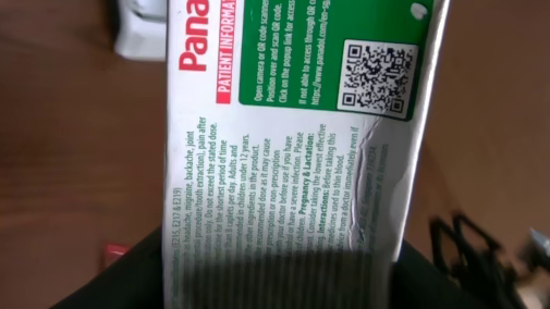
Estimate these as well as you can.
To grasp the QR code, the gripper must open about 1.2 centimeters.
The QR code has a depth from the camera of 6.3 centimeters.
